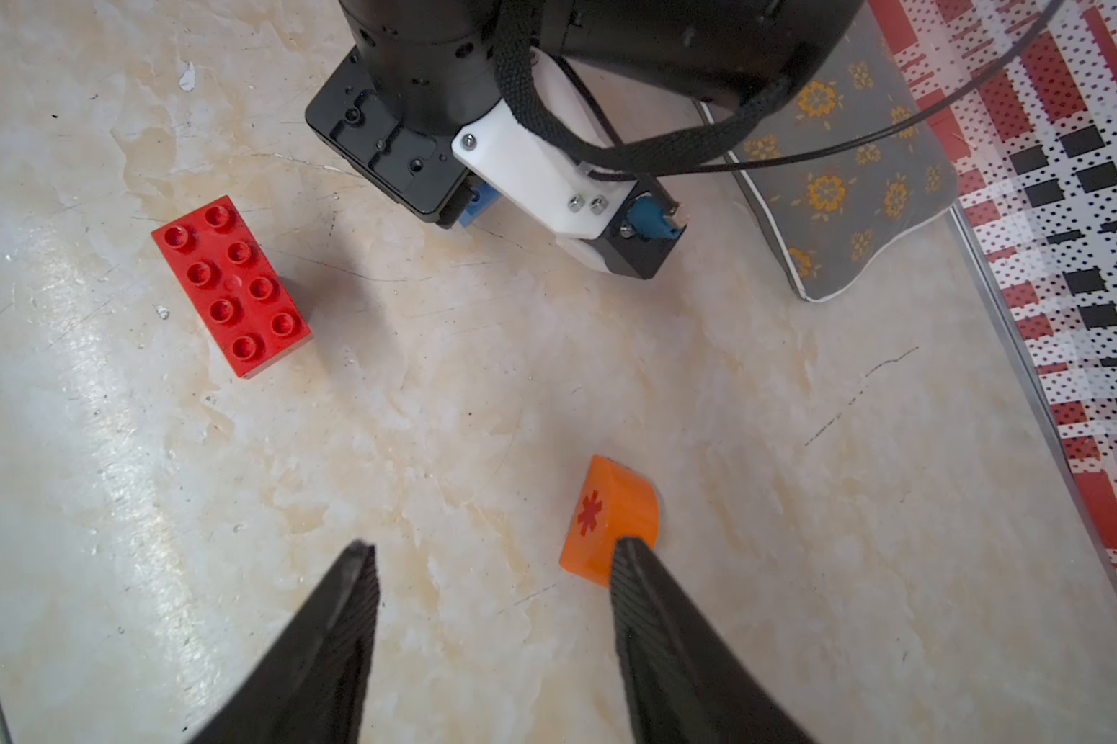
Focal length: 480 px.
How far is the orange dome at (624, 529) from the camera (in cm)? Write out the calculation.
Real size: about 4.6 cm
Opposite edges: (575, 513), (656, 539)
Size in the image = sqrt((656 - 575)^2 + (539 - 513)^2) = 85 px
Distance from the camera = focal length * real size / size in the image = 480 * 4.6 / 85 = 26.0 cm
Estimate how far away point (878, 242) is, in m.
0.354
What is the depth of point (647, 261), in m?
0.212
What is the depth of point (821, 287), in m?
0.351
